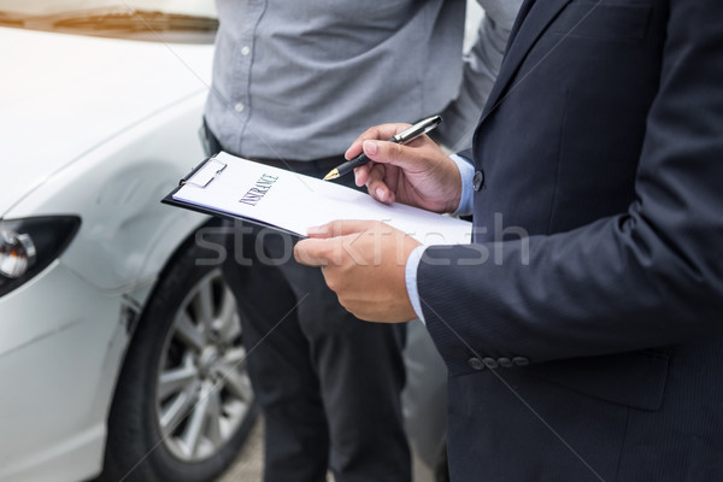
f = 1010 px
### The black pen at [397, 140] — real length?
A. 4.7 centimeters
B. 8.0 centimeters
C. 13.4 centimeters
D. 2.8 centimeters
C

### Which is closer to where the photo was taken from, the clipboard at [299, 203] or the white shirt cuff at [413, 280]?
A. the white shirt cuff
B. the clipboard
A

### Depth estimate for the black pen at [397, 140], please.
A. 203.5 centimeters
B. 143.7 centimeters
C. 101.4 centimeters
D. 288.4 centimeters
C

